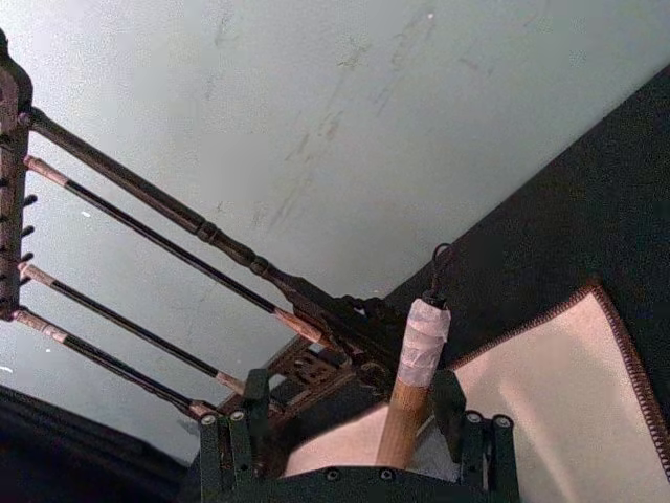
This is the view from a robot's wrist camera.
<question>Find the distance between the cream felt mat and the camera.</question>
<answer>about 7.7 inches</answer>
